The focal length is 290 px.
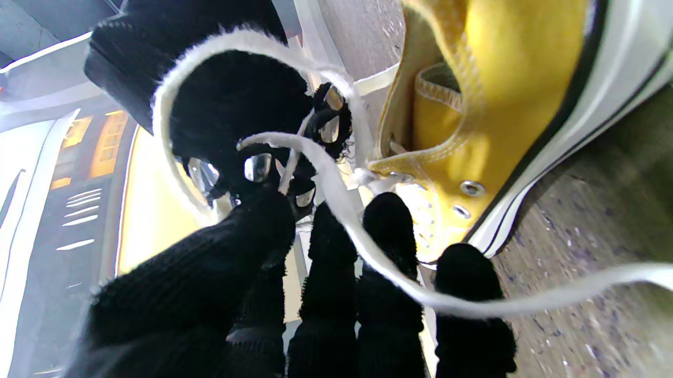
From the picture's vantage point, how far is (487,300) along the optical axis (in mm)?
94

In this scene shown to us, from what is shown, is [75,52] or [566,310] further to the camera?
[75,52]

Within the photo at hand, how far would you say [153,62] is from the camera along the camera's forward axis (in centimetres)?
10.6

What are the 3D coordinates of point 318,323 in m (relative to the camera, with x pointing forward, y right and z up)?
(0.101, -0.003, -0.042)

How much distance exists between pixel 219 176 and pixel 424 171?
0.086 m

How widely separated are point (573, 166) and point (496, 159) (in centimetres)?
4.6

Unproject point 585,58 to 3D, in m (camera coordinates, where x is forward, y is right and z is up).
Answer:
(0.061, 0.056, 0.032)

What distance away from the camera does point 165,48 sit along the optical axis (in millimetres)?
107

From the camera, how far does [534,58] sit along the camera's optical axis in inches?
2.51

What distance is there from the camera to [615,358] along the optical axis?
0.111 meters

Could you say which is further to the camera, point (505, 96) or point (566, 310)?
point (566, 310)

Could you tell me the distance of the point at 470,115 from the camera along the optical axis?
82 millimetres

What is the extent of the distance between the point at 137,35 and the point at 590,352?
0.738ft

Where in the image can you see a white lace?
(337, 205)

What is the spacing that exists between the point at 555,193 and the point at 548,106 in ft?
0.243

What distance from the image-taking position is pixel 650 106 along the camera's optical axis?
0.080m

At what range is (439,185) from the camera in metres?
0.122
